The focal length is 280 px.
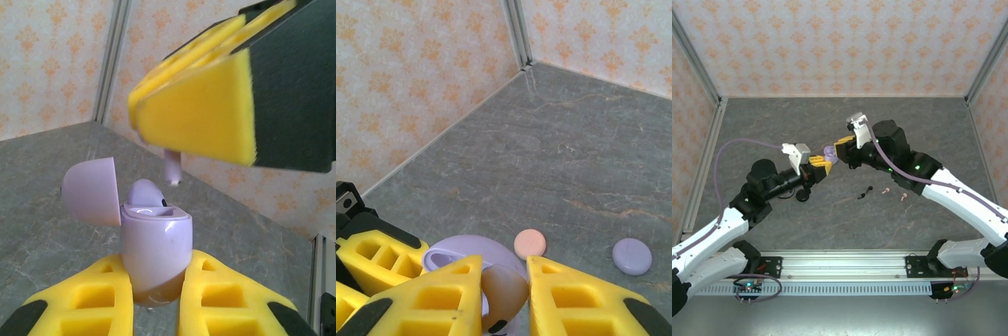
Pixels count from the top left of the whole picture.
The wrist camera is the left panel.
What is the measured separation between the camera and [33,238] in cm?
41.8

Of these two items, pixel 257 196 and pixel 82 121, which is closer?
pixel 257 196

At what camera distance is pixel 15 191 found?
0.492m

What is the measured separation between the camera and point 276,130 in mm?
83

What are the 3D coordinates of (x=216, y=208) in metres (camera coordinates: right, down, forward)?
(0.114, 0.097, 0.657)

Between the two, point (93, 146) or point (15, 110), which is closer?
point (15, 110)

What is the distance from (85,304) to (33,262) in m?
0.374

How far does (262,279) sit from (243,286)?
49.7 centimetres

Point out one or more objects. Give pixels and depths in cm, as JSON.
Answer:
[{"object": "lilac charging case", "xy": [155, 246], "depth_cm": 7.1}]

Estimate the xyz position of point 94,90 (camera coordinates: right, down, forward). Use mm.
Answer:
(-231, -244, 857)

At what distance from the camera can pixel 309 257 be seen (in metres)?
0.609

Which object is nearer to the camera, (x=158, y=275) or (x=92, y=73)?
(x=158, y=275)

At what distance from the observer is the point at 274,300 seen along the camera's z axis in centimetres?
6.3

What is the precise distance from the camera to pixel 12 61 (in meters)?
0.580

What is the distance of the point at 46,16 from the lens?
0.601m

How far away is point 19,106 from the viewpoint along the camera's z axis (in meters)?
0.648

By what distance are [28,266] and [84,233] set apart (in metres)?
0.105

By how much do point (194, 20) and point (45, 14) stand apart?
1.169ft
